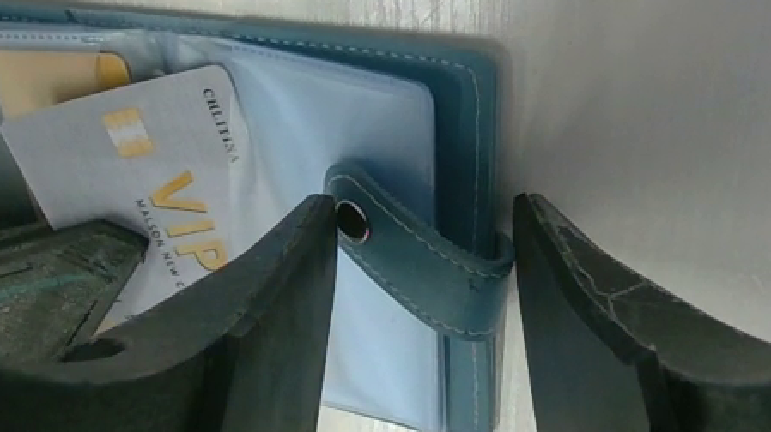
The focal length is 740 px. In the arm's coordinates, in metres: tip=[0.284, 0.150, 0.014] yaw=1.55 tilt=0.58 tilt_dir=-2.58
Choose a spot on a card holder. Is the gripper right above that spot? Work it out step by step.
Card holder: at (431, 258)
Spot straight below the gripper: (425, 203)
Error right in the picture ~ 0.003 m
Error up in the picture ~ -0.010 m
Picture right, in the arm's axes = (cos(yaw), sin(yaw)) = (cos(1.55), sin(1.55)) = (0.021, 1.000)
Picture up, in the arm's axes = (-sin(yaw), cos(yaw)) = (-1.000, 0.021)
Move = error right * picture right + error up * picture up = 0.003 * (0.021, 1.000) + (-0.010) * (-1.000, 0.021) = (0.010, 0.003) m
New position = tip + move = (0.284, 0.150) + (0.010, 0.003) = (0.294, 0.153) m
Distance to move = sqrt(0.010**2 + 0.003**2) = 0.010 m
Lined up (within 0.02 m)? 0.010 < 0.02, so yes
